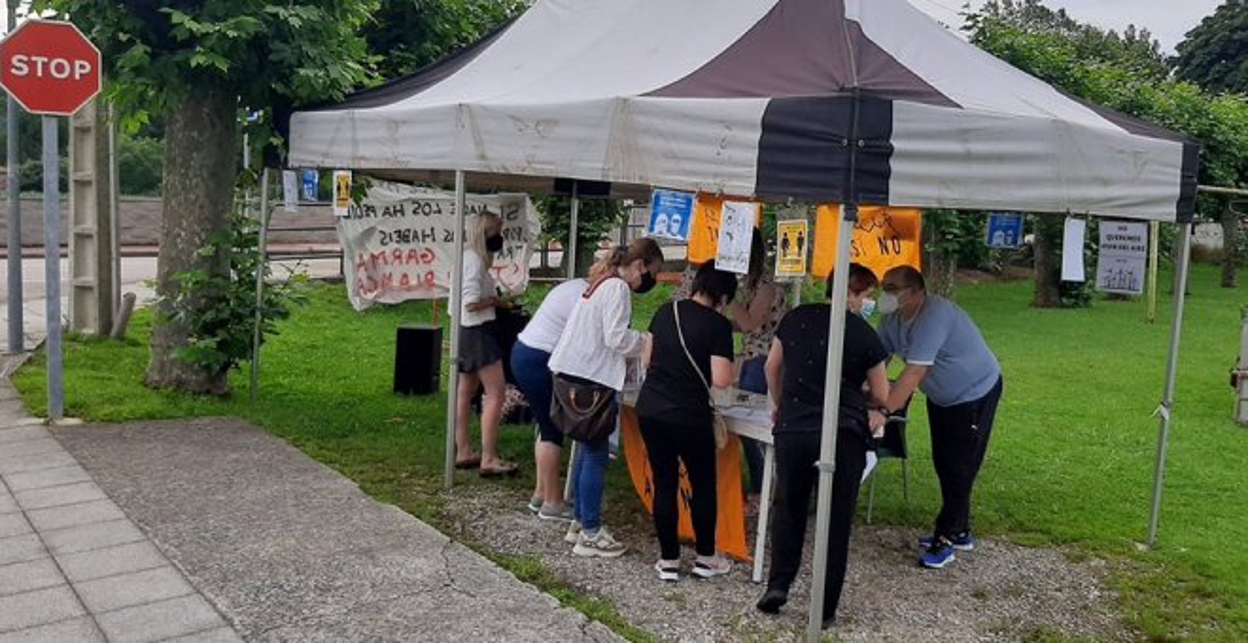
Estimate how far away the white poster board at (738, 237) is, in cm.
468.0
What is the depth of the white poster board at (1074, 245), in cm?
527.3
